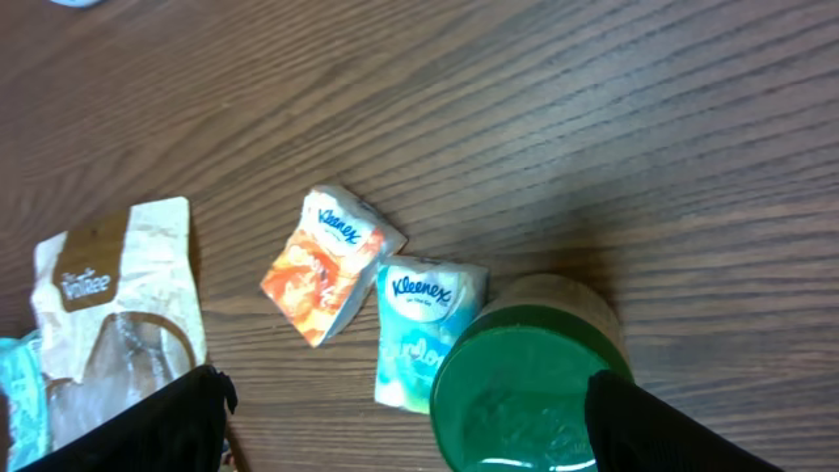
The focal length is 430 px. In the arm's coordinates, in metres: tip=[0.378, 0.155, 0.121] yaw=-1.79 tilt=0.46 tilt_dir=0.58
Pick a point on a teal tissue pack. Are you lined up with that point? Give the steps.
Teal tissue pack: pixel (433, 289)
Spot straight below the gripper: (469, 319)
Offset right in the picture ≈ -0.028 m
Offset up in the picture ≈ -0.002 m
Picture right, in the arm's axes = (cos(yaw), sin(yaw)) = (cos(-1.79), sin(-1.79)) = (-0.217, -0.976)
Picture up, in the arm's axes = (-sin(yaw), cos(yaw)) = (0.976, -0.217)
Move = offset right × picture right + offset up × picture up = -0.028 × (-0.217, -0.976) + (-0.002) × (0.976, -0.217) = (0.004, 0.028) m
Goal = tip + move = (0.378, 0.155) + (0.004, 0.028) = (0.382, 0.183) m
Length of the move = √(0.004² + 0.028²) = 0.028 m
Lined up (within 0.02 m)? 0.028 ≥ 0.02, so no
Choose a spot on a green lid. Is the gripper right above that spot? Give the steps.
Green lid: pixel (522, 361)
Spot straight below the gripper: (469, 319)
Offset right in the picture ≈ 0.018 m
Offset up in the picture ≈ -0.009 m
Picture right, in the arm's axes = (cos(yaw), sin(yaw)) = (cos(-1.79), sin(-1.79)) = (-0.217, -0.976)
Picture up, in the arm's axes = (-sin(yaw), cos(yaw)) = (0.976, -0.217)
Move = offset right × picture right + offset up × picture up = 0.018 × (-0.217, -0.976) + (-0.009) × (0.976, -0.217) = (-0.013, -0.016) m
Goal = tip + move = (0.378, 0.155) + (-0.013, -0.016) = (0.365, 0.139) m
Length of the move = √((-0.013)² + (-0.016)²) = 0.021 m
Lined up (within 0.02 m)? 0.021 ≥ 0.02, so no
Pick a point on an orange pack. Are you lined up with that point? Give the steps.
Orange pack: pixel (321, 273)
Spot straight below the gripper: (469, 319)
Offset right in the picture ≈ -0.089 m
Offset up in the picture ≈ 0.000 m
Picture right, in the arm's axes = (cos(yaw), sin(yaw)) = (cos(-1.79), sin(-1.79)) = (-0.217, -0.976)
Picture up, in the arm's axes = (-sin(yaw), cos(yaw)) = (0.976, -0.217)
Move = offset right × picture right + offset up × picture up = -0.089 × (-0.217, -0.976) + 0.000 × (0.976, -0.217) = (0.019, 0.087) m
Goal = tip + move = (0.378, 0.155) + (0.019, 0.087) = (0.397, 0.242) m
Length of the move = √(0.019² + 0.087²) = 0.089 m
Lined up (within 0.02 m)? 0.089 ≥ 0.02, so no
